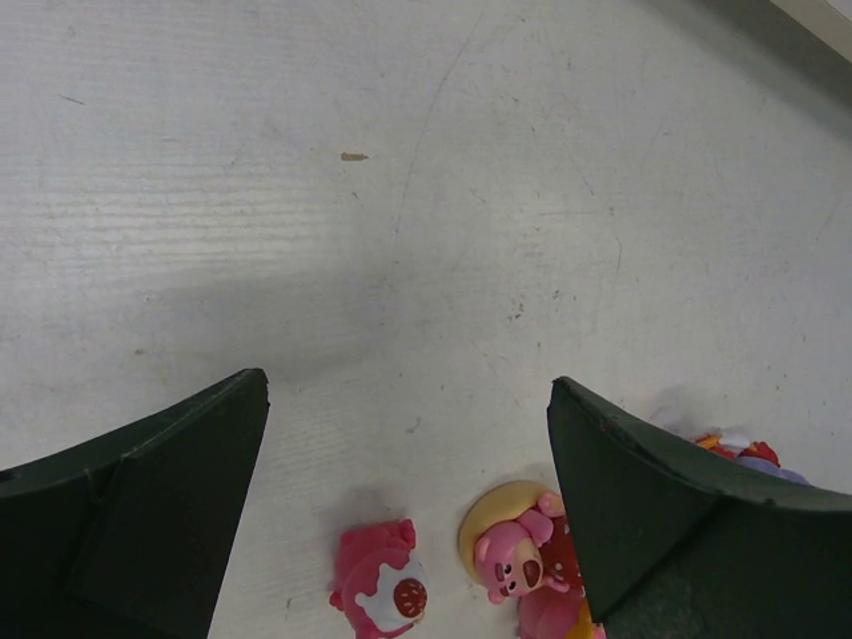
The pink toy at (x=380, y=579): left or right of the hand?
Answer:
left
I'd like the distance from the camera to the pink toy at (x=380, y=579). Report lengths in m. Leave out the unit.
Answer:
0.21
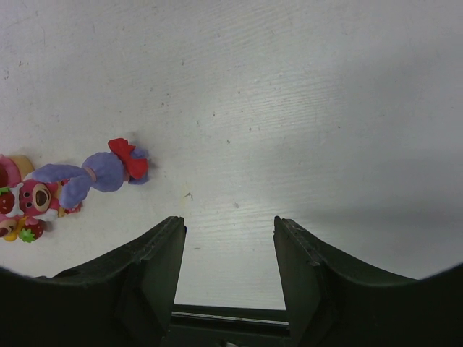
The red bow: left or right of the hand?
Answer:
left
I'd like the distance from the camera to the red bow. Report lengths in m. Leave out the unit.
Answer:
0.25
